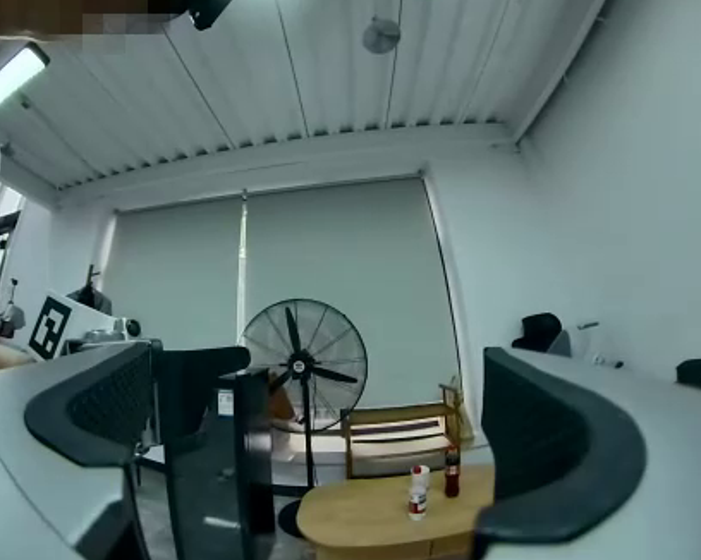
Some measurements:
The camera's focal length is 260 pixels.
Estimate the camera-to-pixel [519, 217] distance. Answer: roughly 2.03 m
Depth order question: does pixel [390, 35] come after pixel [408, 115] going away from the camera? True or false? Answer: false
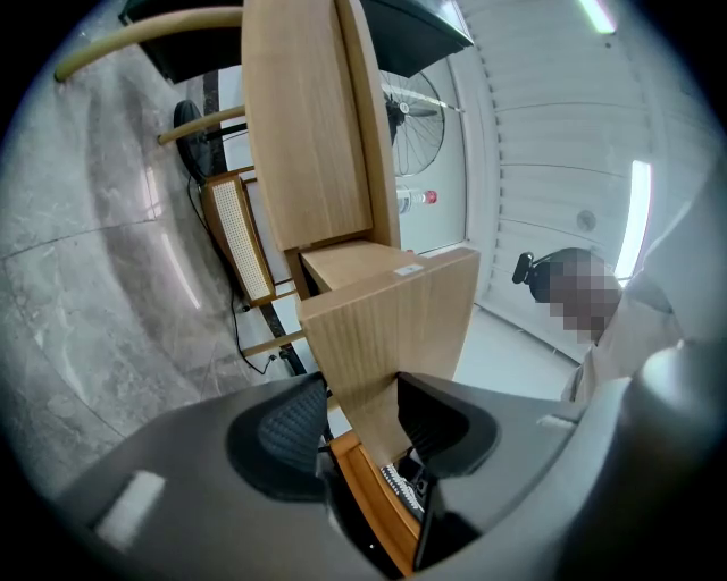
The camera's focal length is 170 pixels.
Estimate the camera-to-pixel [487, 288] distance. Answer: roughly 2.35 m
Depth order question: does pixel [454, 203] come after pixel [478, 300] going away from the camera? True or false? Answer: false
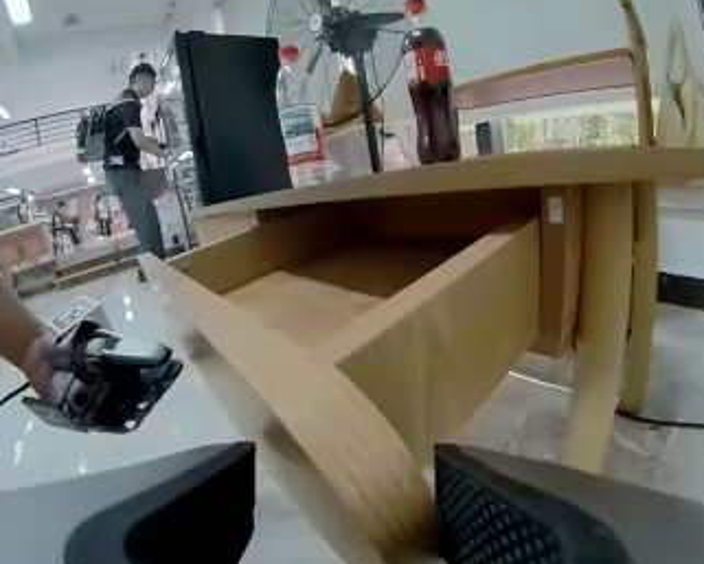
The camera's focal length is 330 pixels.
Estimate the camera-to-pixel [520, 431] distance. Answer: roughly 0.56 m
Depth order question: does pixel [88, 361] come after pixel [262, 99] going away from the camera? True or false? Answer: false
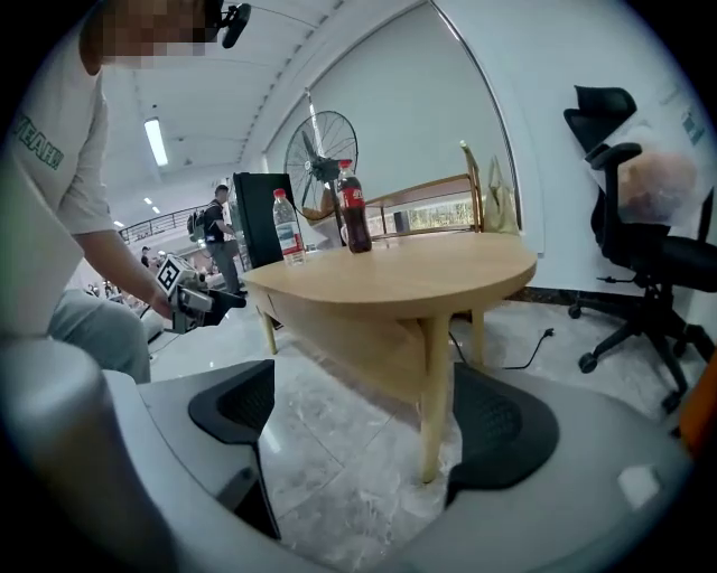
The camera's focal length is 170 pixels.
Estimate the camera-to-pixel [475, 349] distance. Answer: roughly 0.47 m
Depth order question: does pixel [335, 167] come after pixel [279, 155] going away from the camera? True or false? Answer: false
